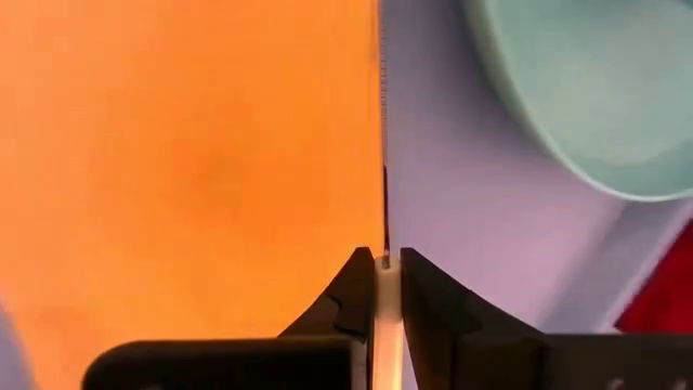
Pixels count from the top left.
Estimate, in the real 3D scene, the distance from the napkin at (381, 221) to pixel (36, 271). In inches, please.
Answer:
5.3
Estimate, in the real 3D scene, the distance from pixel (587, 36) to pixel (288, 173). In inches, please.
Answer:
5.9
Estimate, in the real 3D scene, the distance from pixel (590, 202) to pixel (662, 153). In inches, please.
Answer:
1.7
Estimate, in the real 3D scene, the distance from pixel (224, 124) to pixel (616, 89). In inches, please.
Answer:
7.3
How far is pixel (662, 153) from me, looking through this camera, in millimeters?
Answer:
188
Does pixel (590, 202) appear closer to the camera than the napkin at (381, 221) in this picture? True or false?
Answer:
false
